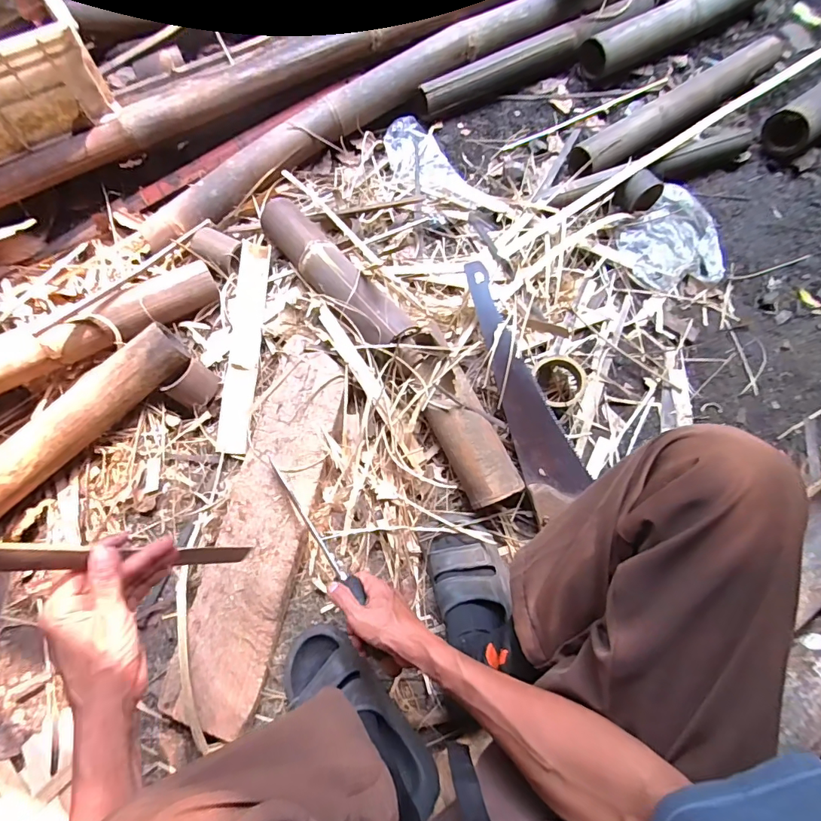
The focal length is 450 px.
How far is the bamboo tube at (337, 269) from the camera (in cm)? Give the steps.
Endpoints: (265, 204), (399, 338)
Actual size ≈ 32.0 cm
Size in the image = √((399 - 265)² + (338 - 204)²) = 190 px
Depth = focal length · actual size / size in the image = 450 · 32.0 / 190 = 75.8 cm
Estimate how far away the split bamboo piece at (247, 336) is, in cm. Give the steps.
Endpoints: (254, 242), (232, 455)
Actual size ≈ 37.0 cm
Size in the image = √((254 - 232)² + (455 - 242)²) = 214 px
Depth = focal length · actual size / size in the image = 450 · 37.0 / 214 = 77.8 cm
